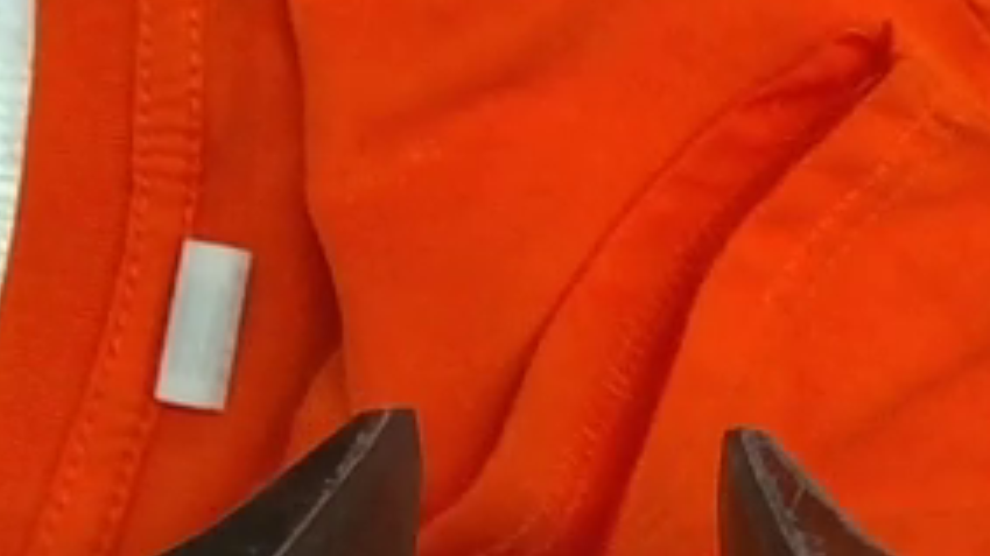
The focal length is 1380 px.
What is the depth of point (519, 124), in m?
0.230
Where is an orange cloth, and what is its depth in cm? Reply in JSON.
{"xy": [641, 82], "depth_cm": 24.0}
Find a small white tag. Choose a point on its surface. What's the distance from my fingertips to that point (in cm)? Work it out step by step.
Where the fingertips would meet: at (562, 457), depth ≈ 14.9 cm
Small white tag: at (215, 274), depth ≈ 21.4 cm
Ahead = object depth - fingertip depth = 21.4 - 14.9 = 6.5 cm
Right of the fingertips ≈ -5.6 cm
Down from the fingertips ≈ -2.1 cm
Total distance = sqrt(ahead^2 + right^2 + down^2) = sqrt(6.5^2 + (-5.6)^2 + (-2.1)^2) = 8.8 cm
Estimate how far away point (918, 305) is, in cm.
25.2
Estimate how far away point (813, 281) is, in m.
0.241
